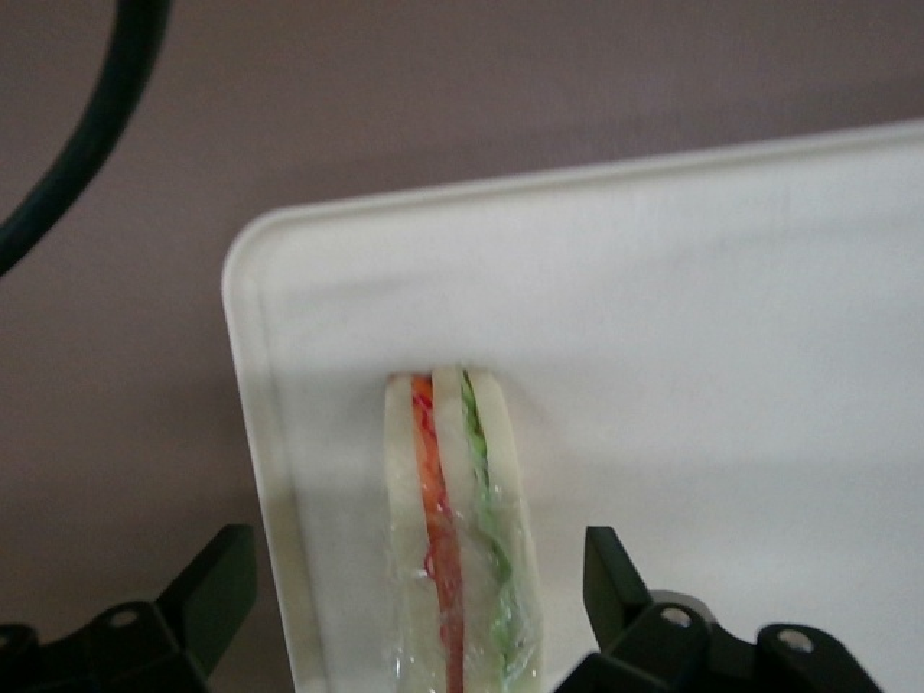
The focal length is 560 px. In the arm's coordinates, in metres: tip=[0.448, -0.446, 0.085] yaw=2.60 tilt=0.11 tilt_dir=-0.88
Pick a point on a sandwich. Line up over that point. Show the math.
Sandwich: pixel (464, 555)
Where the gripper would land: (443, 485)
Gap right in the image ≈ 0.008 m
Gap up in the image ≈ -0.023 m
Image right, in the arm's axes = (cos(yaw), sin(yaw)) = (cos(2.60), sin(2.60)) = (-0.857, 0.516)
Image up, in the arm's axes = (-sin(yaw), cos(yaw)) = (-0.516, -0.857)
Move = gap right · image right + gap up · image up = 0.008 · (-0.857, 0.516) + (-0.023) · (-0.516, -0.857) = (0.005, 0.024) m
Goal = tip + move = (0.448, -0.446) + (0.005, 0.024) = (0.453, -0.422) m
Length of the move = √(0.005² + 0.024²) = 0.025 m
Lined up before moving (within 0.02 m)? 0.025 ≥ 0.02, so no
